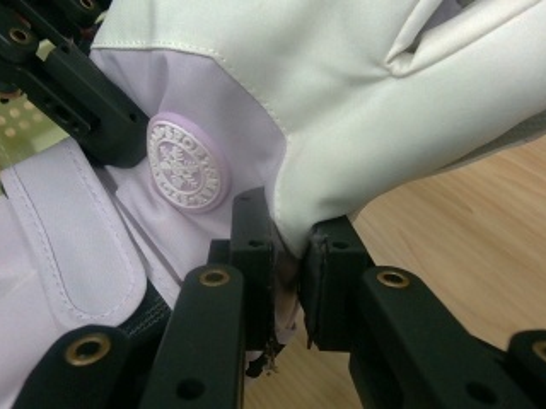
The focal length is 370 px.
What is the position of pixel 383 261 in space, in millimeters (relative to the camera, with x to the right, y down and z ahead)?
(82, 43, 287)

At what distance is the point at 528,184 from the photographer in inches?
12.75

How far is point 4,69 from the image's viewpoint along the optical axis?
0.100 meters

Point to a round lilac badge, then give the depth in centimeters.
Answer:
(188,166), 9.4 centimeters

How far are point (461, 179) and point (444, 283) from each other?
0.330ft

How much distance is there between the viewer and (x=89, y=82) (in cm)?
9.4

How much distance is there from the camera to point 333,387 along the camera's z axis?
0.785ft

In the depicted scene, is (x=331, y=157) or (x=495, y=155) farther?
(x=495, y=155)

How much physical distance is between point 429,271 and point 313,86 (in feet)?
0.790

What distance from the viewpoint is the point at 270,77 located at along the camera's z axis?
0.081m

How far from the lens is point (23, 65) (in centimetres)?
10.3

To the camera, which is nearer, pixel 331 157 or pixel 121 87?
pixel 331 157

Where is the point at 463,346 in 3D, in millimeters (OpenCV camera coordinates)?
(26, 20, 53)

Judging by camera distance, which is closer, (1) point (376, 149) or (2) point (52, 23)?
(1) point (376, 149)

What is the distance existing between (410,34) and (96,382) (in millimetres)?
75

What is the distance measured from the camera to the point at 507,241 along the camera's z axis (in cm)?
29.6

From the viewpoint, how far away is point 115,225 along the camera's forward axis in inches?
3.73
